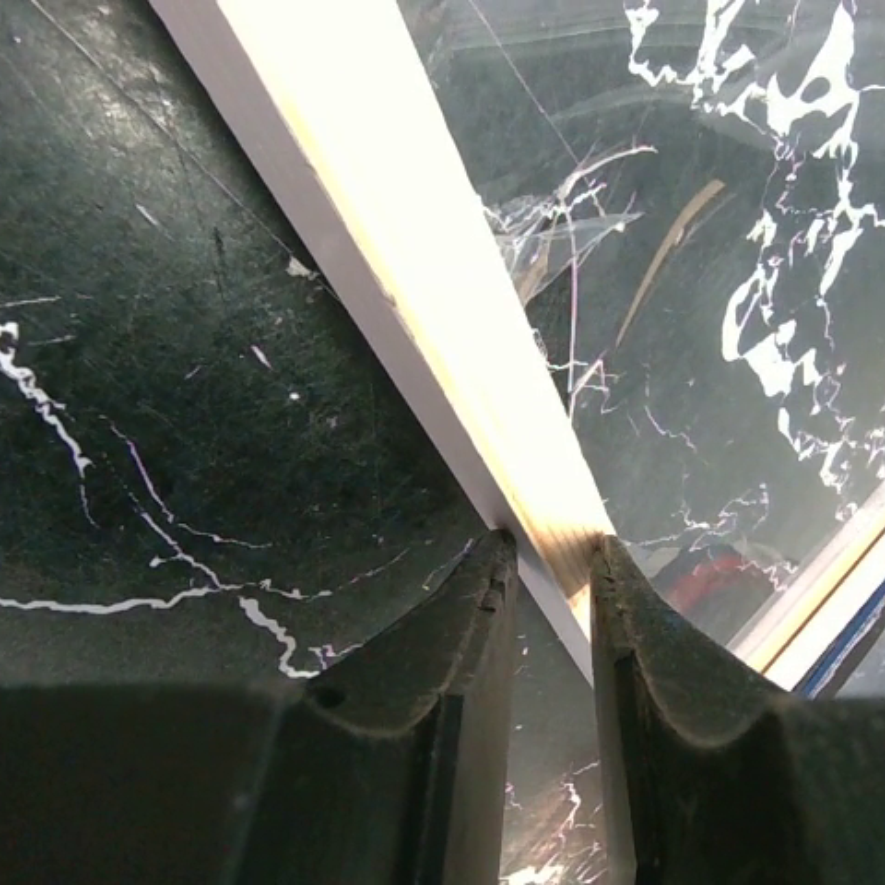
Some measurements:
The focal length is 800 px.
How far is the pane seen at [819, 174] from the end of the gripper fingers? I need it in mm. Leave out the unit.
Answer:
101
